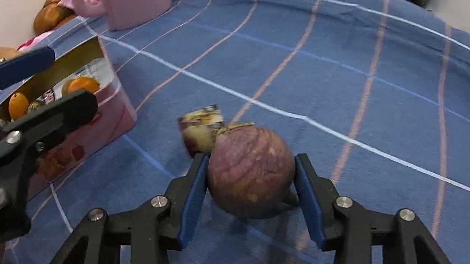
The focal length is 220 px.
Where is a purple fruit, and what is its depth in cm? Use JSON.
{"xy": [251, 165], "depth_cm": 9.5}
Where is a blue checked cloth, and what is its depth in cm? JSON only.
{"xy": [400, 106], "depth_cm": 17.4}
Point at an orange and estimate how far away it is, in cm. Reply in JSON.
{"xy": [89, 83], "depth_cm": 19.0}
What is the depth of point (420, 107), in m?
0.17
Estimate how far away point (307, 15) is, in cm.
26.3
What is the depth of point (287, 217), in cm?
11.9
